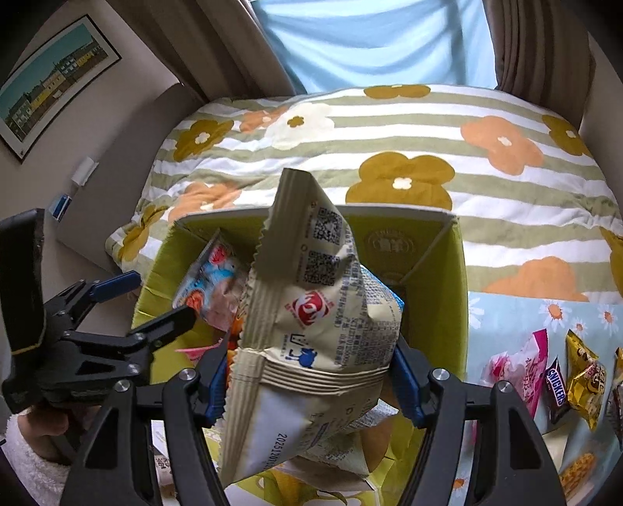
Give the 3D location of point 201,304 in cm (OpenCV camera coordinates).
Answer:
(-11.7, 4.0, 23.2)

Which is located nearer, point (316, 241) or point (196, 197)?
point (316, 241)

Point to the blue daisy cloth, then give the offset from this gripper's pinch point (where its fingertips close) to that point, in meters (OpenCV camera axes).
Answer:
(502, 315), offset (0.225, 0.022, 0.083)

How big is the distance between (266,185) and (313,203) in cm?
71.3

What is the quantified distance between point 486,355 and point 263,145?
918mm

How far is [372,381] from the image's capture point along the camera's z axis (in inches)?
3.69

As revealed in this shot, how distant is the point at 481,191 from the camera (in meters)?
0.465

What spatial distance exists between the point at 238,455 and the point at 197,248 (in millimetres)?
270

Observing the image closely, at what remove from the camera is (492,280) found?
0.360 m

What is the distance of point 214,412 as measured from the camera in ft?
0.226

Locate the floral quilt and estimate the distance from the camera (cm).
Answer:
[428,129], 59.1 cm

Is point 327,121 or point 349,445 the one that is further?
point 327,121

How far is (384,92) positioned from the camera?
723 mm

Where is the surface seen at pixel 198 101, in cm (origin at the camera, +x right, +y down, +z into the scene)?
(-66.3, -97.3, 103.6)

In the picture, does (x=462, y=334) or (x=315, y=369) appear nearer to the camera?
(x=315, y=369)

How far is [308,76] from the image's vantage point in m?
1.035

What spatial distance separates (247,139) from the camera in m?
0.875

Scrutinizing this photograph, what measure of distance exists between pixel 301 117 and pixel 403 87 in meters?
0.441

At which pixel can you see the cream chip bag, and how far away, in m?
(312,311), 0.081 m

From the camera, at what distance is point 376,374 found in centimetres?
9.4

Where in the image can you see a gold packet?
[584,382]
